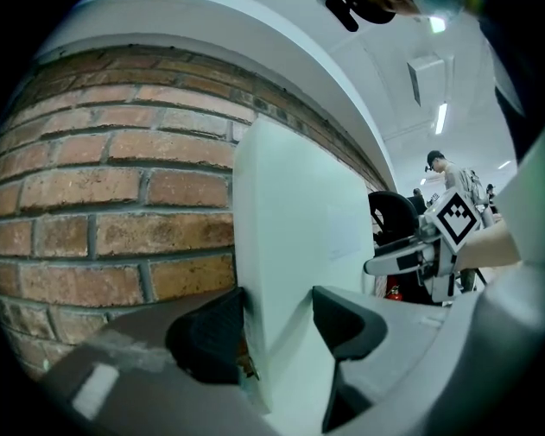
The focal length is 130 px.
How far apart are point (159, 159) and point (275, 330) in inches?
8.79

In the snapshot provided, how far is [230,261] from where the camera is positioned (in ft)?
0.56

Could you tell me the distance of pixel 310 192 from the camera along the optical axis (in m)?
0.10

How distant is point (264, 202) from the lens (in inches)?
3.15

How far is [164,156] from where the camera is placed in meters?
0.14

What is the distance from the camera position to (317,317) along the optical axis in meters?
0.08

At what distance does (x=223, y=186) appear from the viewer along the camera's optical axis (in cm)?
18.1

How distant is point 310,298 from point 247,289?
50 millimetres

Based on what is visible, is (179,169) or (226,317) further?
(179,169)

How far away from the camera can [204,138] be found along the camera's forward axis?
6.78 inches

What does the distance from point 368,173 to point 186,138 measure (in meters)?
1.02

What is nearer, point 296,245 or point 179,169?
point 296,245

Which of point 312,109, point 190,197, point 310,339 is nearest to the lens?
point 310,339

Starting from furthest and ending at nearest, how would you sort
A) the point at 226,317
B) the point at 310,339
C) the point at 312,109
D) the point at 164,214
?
the point at 312,109
the point at 164,214
the point at 310,339
the point at 226,317

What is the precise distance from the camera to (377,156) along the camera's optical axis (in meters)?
0.66

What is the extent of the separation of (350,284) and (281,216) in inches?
4.44

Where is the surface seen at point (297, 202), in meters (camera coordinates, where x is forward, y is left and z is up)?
(0.094, -0.018, 0.011)

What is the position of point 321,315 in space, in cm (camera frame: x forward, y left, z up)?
(7.2, -3.3, -6.6)

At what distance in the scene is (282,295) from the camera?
7.8 cm

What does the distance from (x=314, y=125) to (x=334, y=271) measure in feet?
1.56

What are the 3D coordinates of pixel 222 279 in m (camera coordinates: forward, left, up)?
(0.159, 0.067, -0.082)

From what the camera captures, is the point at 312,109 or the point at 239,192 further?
the point at 312,109

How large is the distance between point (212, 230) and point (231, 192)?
63mm
